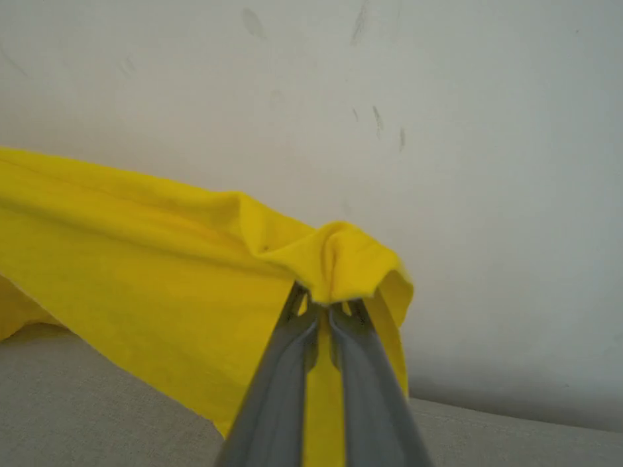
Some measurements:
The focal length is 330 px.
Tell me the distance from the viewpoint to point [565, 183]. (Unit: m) 0.216 meters
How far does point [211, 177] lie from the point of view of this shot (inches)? 10.8 inches
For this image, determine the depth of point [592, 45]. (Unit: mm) 178 millimeters
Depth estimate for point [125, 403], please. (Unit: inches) 11.5 inches
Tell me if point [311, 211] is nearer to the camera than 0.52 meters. Yes
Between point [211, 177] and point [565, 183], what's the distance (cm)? 26.6 centimeters
